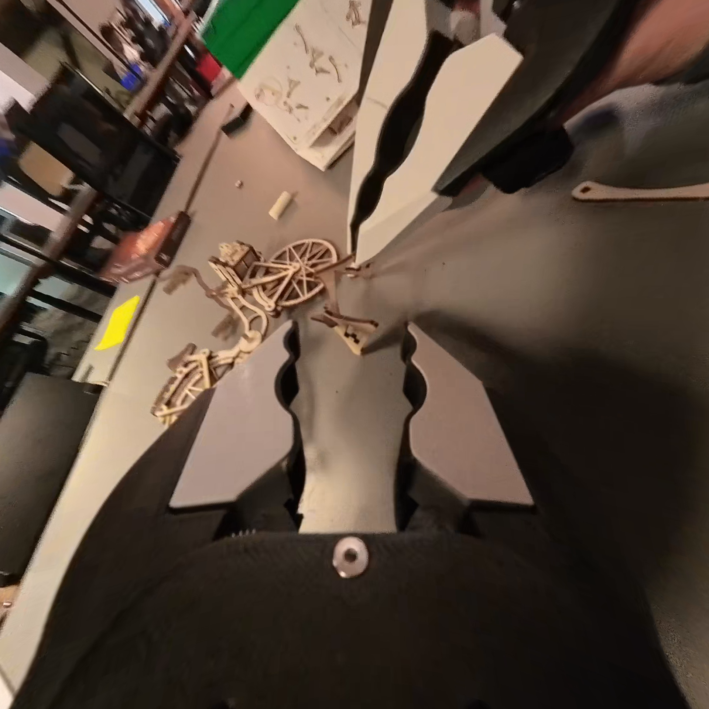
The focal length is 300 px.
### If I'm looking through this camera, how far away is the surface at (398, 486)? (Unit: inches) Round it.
5 inches.

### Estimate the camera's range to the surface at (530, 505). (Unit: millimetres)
62 millimetres.

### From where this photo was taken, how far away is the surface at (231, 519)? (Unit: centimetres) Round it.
6 centimetres.

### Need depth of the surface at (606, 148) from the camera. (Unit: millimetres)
140 millimetres.

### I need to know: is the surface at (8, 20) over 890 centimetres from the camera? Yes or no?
No.

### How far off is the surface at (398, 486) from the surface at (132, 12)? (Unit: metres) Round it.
3.87 metres.

